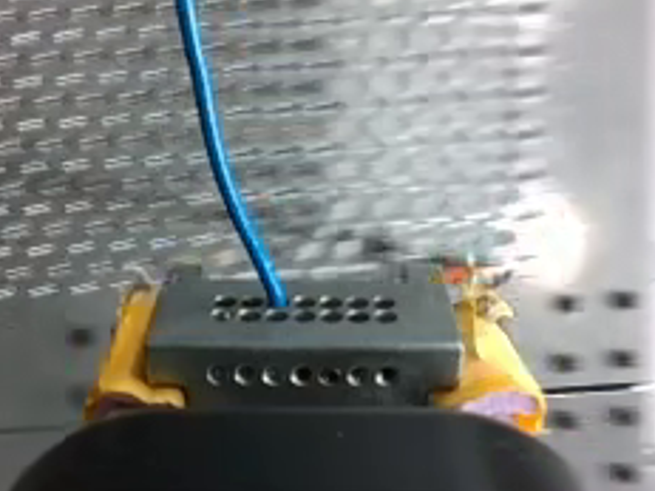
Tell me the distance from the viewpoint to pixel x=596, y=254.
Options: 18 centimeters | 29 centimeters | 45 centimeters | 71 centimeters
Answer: 45 centimeters
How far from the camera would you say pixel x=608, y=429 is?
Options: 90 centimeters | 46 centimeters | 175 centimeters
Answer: 46 centimeters
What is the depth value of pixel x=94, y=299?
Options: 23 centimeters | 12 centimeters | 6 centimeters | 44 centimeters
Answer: 44 centimeters
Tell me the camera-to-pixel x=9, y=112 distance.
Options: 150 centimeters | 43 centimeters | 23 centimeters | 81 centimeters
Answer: 43 centimeters
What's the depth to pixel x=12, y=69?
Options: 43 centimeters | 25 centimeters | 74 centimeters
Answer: 43 centimeters
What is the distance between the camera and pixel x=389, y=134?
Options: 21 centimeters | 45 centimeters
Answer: 45 centimeters
